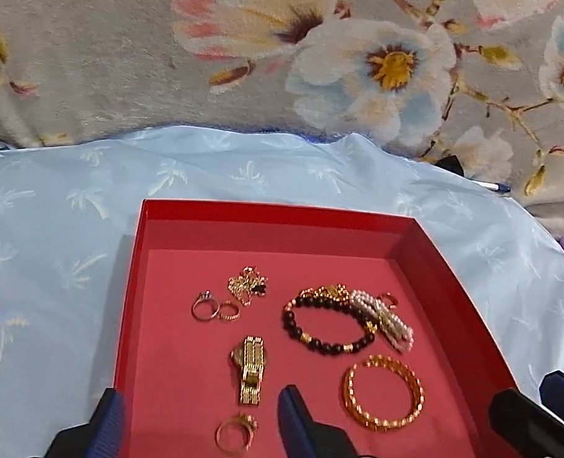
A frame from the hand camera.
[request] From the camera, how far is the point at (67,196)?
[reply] 32.5 centimeters
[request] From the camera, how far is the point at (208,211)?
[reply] 29.7 centimeters
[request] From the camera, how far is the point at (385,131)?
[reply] 50.8 centimeters
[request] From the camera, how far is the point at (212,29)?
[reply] 38.2 centimeters
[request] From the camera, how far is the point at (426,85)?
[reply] 45.8 centimeters
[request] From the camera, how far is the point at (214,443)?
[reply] 18.1 centimeters
